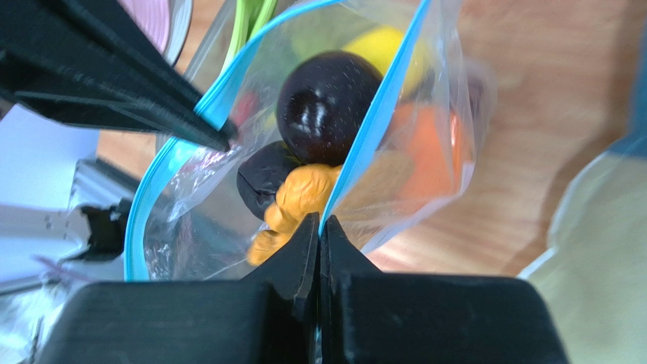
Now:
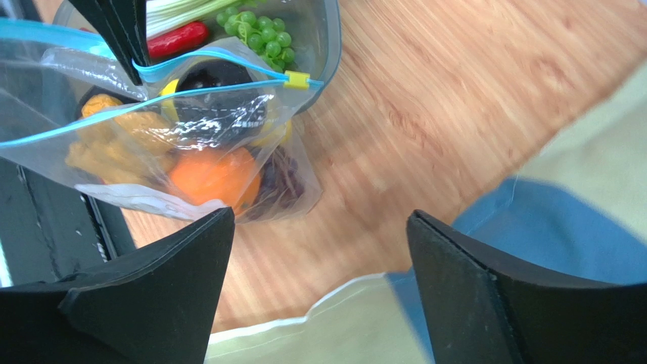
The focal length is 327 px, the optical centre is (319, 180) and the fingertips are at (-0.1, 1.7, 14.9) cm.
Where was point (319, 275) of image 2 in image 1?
[521, 204]
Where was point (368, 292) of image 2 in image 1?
[607, 183]
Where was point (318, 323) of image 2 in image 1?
[576, 246]
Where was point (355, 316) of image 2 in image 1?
[621, 214]
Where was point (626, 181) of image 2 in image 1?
out of view
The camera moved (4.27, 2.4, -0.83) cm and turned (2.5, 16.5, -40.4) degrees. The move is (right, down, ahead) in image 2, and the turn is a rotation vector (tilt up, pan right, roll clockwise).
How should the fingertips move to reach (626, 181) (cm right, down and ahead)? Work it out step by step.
Same point in image 1: out of view, so can't triangulate
Depth ≈ 23.3 cm
Right of the camera ≈ 22.1 cm
Down from the camera ≈ 0.1 cm
Offset = (right, down, depth) - fingertips = (22.1, 0.1, 23.3) - (-0.1, 1.7, 14.9) = (22.2, -1.6, 8.4) cm
Would the fingertips close on that exact spot? no
